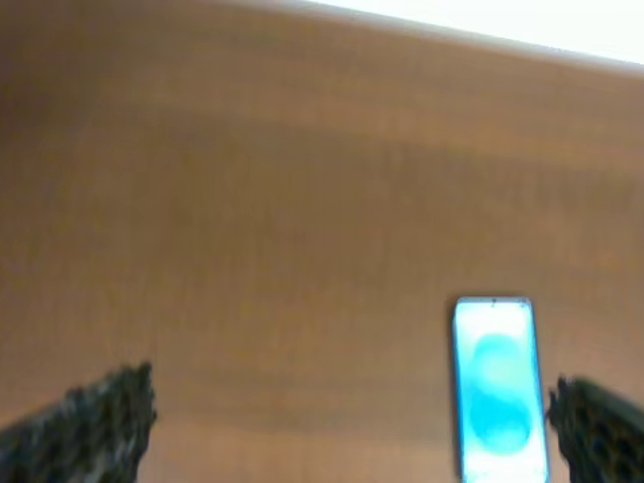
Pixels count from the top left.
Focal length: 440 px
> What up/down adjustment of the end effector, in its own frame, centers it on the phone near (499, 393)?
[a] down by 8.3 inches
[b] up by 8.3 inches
[a] down by 8.3 inches
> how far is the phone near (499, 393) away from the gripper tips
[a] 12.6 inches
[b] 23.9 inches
[a] 12.6 inches
